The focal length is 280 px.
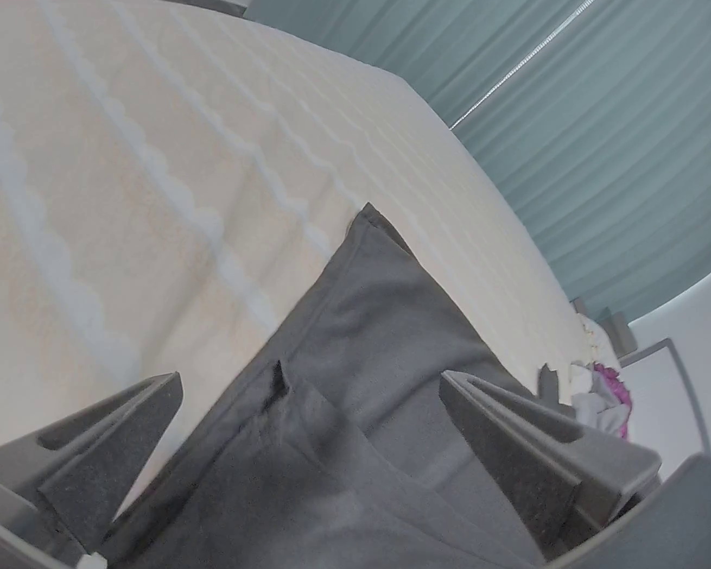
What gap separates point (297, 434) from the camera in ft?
0.433

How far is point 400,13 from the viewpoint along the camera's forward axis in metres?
1.112

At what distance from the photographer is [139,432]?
6.3 cm

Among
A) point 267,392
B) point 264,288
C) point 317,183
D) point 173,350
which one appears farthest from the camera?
point 317,183

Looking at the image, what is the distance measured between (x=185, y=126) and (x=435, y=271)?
28.5 cm

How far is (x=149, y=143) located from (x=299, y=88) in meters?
0.259

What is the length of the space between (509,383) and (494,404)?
300mm

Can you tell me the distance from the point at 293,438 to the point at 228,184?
15.7 centimetres

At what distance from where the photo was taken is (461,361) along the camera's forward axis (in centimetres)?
26.5

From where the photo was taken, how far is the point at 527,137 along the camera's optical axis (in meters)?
1.262

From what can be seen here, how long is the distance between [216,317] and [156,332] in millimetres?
32

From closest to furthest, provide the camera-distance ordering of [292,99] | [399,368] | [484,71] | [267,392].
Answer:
[267,392] < [399,368] < [292,99] < [484,71]

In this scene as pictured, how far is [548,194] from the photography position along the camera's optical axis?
1374 mm

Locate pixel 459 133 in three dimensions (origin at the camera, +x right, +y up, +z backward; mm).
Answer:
(590, 794, -1372)

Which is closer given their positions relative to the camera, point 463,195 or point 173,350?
point 173,350

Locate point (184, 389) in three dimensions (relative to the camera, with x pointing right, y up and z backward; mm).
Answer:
(-74, -49, -109)

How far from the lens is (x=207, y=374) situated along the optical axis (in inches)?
4.67

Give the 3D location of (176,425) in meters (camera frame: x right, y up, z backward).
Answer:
(-0.074, -0.063, -0.101)

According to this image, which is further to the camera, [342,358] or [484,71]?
[484,71]

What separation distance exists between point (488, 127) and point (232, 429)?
1671mm

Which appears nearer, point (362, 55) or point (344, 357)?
point (344, 357)

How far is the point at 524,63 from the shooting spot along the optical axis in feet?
3.483

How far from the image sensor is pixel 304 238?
7.82 inches
